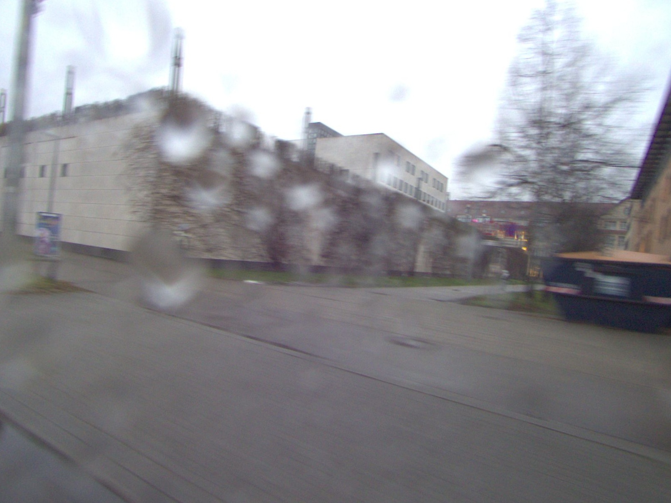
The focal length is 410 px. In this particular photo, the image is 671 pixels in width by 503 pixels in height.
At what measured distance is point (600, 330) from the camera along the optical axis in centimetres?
1113

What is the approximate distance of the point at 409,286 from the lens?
23531 millimetres

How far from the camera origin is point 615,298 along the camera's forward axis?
11.7 metres

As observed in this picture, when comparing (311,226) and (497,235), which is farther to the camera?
(311,226)

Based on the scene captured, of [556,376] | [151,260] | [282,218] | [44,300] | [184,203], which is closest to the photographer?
[556,376]

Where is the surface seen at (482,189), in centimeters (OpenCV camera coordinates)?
(646, -263, 1874)

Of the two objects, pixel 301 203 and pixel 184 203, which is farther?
pixel 301 203

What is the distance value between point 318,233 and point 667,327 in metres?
16.5

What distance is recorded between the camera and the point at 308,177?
77.5ft

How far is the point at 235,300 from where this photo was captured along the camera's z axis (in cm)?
918

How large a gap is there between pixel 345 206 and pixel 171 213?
44.1 feet

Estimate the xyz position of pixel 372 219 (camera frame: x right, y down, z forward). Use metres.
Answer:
(2.69, -2.25, 30.80)

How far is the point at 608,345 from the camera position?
835cm

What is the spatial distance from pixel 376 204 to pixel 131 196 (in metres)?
18.8

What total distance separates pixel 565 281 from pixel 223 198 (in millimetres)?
13471

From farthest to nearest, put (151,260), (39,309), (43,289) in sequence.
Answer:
(151,260) → (43,289) → (39,309)

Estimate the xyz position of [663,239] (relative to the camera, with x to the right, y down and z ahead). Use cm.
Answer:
(2620, -92, 3465)

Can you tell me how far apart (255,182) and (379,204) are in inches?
524

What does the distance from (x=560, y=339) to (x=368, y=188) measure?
23.4m

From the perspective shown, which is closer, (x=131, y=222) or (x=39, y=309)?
(x=39, y=309)

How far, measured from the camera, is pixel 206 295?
948cm

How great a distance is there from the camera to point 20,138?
26.9 ft

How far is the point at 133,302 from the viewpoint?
25.2 ft
